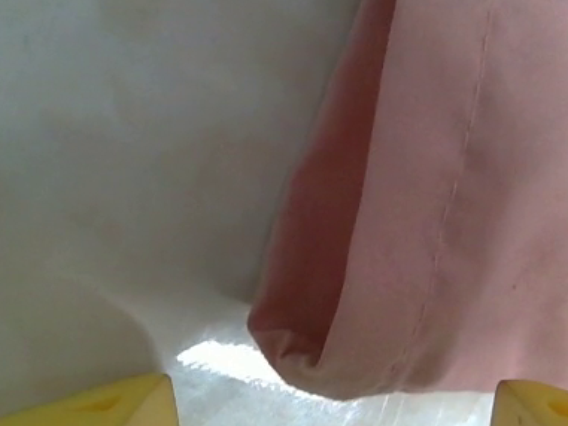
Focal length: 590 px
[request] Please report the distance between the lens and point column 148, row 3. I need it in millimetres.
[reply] 81 millimetres
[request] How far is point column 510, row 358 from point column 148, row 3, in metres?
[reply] 0.10 metres
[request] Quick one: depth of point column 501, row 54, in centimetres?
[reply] 10 centimetres
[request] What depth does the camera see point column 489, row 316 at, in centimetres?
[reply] 11 centimetres
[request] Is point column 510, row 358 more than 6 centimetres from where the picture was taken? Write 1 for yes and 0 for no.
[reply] 1
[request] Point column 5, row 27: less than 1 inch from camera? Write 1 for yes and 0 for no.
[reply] 0
